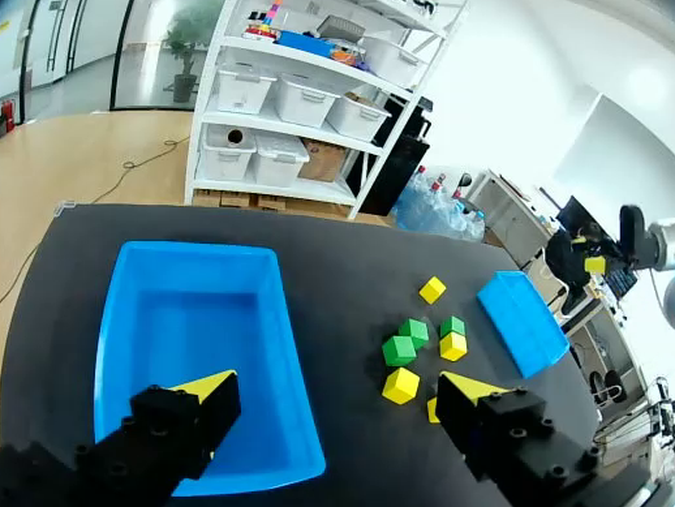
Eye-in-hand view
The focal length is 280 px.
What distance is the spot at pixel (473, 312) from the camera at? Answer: 49.4 cm.
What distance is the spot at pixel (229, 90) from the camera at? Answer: 111.4 cm.
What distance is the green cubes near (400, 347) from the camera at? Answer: 32.6 cm.
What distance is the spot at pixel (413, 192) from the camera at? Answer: 197.9 cm.
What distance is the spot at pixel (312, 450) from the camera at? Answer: 16.5 cm.
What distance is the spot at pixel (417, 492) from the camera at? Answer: 21.1 cm.
